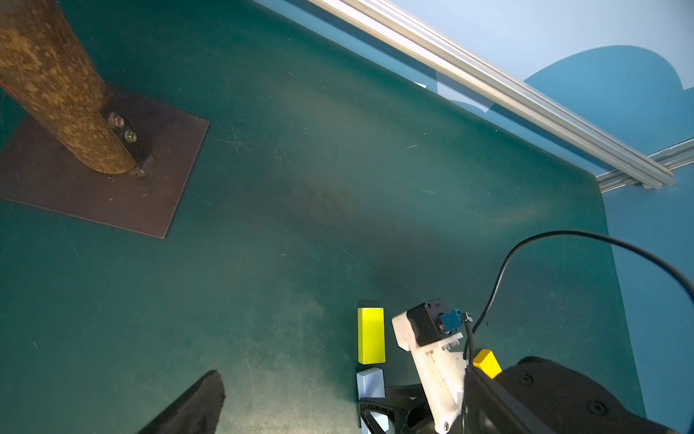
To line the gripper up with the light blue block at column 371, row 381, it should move 3.1 centimeters right and 17.8 centimeters down.
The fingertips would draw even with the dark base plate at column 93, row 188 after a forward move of 16.2 centimeters.
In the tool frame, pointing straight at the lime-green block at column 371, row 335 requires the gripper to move down.
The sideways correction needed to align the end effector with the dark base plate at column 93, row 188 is 24.0 centimeters left.
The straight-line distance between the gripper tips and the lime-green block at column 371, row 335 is 20.3 centimeters.
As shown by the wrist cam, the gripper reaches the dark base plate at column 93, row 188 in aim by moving up.
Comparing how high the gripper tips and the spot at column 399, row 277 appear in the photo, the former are lower.
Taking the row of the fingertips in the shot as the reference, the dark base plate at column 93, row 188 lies above it.
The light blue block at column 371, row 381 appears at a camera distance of 27.3 centimeters.
